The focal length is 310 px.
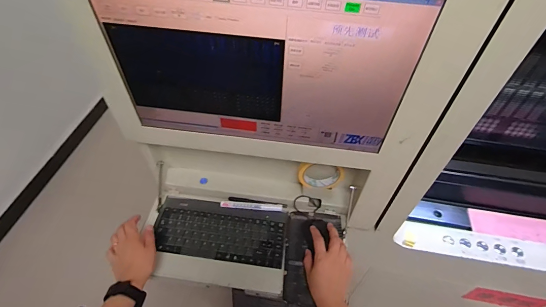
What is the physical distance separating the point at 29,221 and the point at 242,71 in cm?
164.0

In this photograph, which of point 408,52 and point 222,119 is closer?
point 408,52

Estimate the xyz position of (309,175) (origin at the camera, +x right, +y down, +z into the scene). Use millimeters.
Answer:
(83, 48, 701)

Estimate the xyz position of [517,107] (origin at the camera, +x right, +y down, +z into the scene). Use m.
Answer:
(0.637, -0.121, 0.814)

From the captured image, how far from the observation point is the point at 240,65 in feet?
1.42

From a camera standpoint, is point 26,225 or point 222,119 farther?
point 26,225

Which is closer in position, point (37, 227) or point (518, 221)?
point (518, 221)

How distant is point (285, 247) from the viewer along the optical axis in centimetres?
66.0

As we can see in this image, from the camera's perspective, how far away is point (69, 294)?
1.69 metres

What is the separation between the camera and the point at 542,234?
899mm

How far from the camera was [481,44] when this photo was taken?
0.35 metres

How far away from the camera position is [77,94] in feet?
5.00

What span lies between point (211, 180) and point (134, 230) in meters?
0.25

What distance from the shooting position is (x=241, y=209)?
0.70 metres

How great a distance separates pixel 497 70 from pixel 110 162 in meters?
1.92

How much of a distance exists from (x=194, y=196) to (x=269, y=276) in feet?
1.23

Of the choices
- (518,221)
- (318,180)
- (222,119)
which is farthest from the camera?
(518,221)

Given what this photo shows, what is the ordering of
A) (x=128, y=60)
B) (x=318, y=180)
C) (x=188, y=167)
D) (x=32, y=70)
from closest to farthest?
(x=128, y=60) < (x=318, y=180) < (x=188, y=167) < (x=32, y=70)

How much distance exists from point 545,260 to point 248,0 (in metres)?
0.87

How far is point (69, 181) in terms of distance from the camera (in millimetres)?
1678

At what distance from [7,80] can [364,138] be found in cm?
129.9

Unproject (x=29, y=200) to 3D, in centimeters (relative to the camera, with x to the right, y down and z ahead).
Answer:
(-117.2, 22.9, 150.5)

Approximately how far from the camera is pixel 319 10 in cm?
35.3
